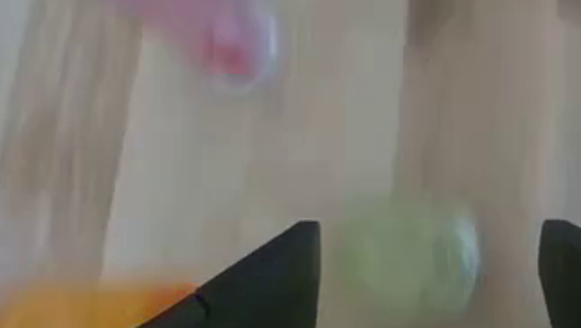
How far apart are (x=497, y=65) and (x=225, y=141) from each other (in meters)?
0.083

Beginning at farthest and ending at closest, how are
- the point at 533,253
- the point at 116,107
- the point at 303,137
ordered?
the point at 116,107 → the point at 303,137 → the point at 533,253

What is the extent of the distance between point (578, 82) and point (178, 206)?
12.1 cm

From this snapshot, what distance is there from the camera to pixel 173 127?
7.42 inches

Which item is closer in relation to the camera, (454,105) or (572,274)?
(572,274)

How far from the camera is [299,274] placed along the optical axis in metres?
0.088

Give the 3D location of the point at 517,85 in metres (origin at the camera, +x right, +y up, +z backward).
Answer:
(0.063, 0.022, -0.156)

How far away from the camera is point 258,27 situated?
181mm

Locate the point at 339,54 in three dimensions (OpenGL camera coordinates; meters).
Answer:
(0.015, 0.033, -0.175)

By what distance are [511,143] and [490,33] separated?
1.29 inches

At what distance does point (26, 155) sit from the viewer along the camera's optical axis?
0.669ft

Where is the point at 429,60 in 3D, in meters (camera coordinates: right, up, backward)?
(0.040, 0.030, -0.165)

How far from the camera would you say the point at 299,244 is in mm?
95

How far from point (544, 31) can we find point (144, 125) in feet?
0.408

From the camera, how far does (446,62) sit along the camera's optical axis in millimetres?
163

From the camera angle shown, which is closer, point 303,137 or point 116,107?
point 303,137

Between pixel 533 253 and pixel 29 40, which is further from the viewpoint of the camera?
pixel 29 40

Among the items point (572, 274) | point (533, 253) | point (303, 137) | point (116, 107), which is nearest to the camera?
point (572, 274)

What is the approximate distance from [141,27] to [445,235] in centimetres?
11.9

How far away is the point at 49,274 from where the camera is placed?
0.193 m

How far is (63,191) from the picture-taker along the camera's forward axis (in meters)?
0.197

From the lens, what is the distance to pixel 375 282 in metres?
0.160
